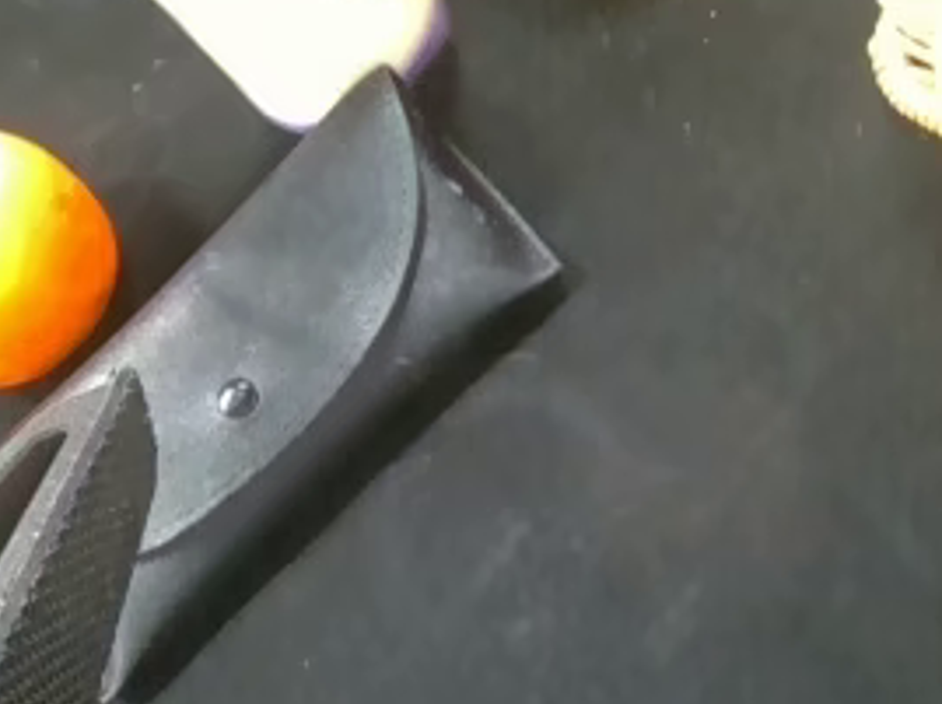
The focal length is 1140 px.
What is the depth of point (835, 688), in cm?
22.9
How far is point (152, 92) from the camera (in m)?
0.38
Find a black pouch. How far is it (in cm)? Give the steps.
Location: (372, 271)
Opposite edges: (158, 293), (335, 473)
Apparent size = √((335 - 158)² + (473 - 293)²) = 252 px
True size ≈ 6.6 cm
Depth = focal length × true size / apparent size = 1140 × 6.6 / 252 = 29.9 cm
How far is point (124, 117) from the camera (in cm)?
38.0
